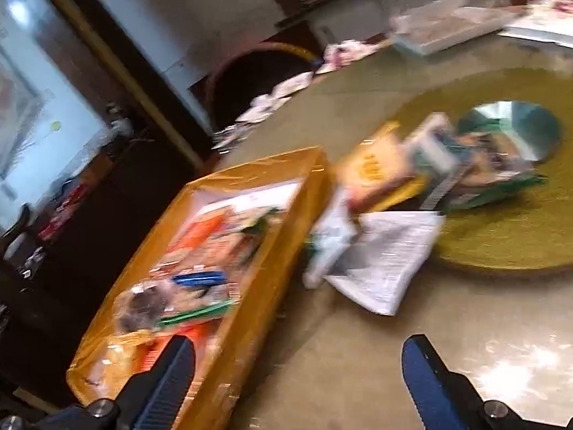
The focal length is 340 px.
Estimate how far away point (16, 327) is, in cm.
75.8
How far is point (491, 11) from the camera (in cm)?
42.0
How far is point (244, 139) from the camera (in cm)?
68.4
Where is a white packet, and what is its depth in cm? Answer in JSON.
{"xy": [378, 266], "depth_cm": 23.9}
